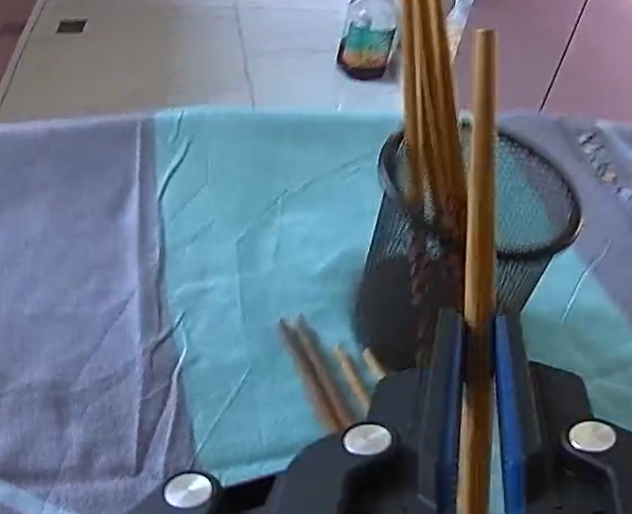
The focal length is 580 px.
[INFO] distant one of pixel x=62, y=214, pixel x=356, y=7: pixel x=356, y=7
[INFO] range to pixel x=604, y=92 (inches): 36.5
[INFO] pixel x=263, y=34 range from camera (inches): 77.1
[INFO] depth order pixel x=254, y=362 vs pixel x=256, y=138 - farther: pixel x=256, y=138
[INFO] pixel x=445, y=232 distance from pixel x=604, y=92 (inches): 35.6
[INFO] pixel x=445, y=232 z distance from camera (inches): 8.3
